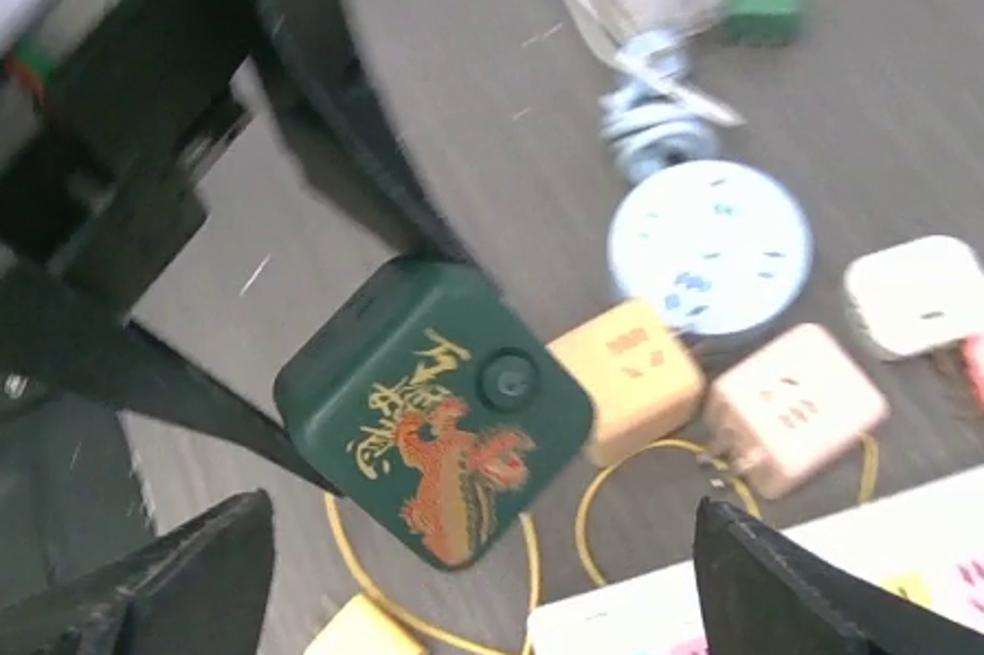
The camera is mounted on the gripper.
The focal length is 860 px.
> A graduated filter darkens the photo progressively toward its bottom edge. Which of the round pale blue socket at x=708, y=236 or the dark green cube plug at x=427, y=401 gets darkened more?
The dark green cube plug.
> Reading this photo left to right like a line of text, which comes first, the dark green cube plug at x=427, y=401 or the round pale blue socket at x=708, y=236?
The dark green cube plug.
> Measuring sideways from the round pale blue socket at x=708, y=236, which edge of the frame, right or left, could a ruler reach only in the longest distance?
Left.
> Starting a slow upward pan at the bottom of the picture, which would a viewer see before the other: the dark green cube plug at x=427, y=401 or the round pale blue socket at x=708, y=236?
The dark green cube plug.
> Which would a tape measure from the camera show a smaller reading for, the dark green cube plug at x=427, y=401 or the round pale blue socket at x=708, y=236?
The dark green cube plug.
